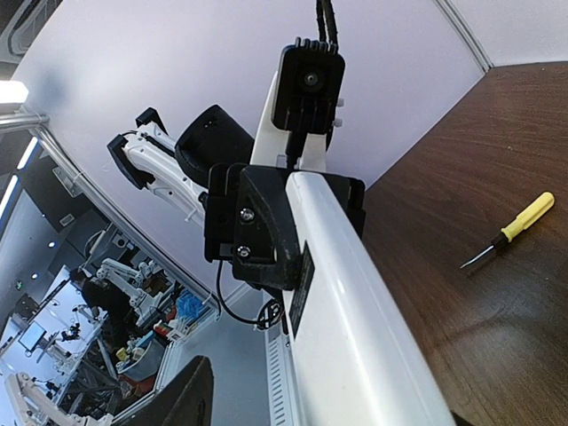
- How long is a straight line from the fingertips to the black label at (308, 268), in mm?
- About 37 millimeters straight-line.
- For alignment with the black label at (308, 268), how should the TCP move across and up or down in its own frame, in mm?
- You'd move 5 millimeters right and 31 millimeters up.
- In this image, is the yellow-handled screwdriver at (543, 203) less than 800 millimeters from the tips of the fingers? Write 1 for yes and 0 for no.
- 1
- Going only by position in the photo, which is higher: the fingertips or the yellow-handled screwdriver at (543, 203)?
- The yellow-handled screwdriver at (543, 203) is higher in the photo.
